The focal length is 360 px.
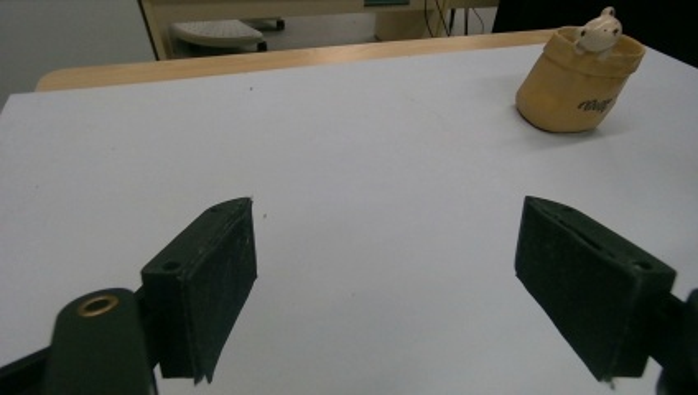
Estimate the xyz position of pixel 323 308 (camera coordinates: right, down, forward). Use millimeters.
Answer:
(-14, 60, 195)

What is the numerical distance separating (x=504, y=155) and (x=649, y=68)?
13.82 inches

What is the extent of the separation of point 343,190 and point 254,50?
1.78 m

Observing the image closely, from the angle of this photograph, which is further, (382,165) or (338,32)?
(338,32)

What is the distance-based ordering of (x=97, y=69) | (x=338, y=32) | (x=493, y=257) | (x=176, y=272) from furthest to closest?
(x=338, y=32), (x=97, y=69), (x=493, y=257), (x=176, y=272)

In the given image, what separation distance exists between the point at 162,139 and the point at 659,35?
1210mm

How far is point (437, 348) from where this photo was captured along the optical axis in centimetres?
18.3

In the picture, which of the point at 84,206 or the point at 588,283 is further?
the point at 84,206

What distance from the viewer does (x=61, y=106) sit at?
0.31 meters

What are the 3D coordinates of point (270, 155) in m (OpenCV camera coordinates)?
(-0.063, -0.034, 0.285)

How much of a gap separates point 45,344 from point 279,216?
0.13 m

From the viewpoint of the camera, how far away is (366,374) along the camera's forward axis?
17.2 cm

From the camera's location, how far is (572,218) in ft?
0.28

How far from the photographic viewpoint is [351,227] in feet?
0.78

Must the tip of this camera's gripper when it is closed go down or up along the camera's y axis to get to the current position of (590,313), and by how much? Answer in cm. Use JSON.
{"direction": "down", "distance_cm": 1.7}

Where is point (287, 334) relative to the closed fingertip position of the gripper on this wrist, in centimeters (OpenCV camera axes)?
(-4.1, 6.3, 6.9)

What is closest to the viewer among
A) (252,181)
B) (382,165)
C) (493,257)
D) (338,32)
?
(493,257)

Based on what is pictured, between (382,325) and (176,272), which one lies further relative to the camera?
(382,325)

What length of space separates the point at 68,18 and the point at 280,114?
45.92 inches

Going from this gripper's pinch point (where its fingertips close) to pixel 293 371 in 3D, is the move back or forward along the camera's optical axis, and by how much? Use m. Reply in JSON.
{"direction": "forward", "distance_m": 0.057}

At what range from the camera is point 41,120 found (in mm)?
294

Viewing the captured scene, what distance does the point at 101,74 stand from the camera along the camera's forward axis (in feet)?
1.30

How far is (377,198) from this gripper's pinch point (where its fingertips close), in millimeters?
146

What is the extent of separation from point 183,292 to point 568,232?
0.267 ft

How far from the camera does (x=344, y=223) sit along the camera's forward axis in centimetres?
24.0

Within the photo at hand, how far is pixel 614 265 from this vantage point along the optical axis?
0.07 meters

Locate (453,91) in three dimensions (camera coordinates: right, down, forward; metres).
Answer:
(0.113, -0.116, 0.388)
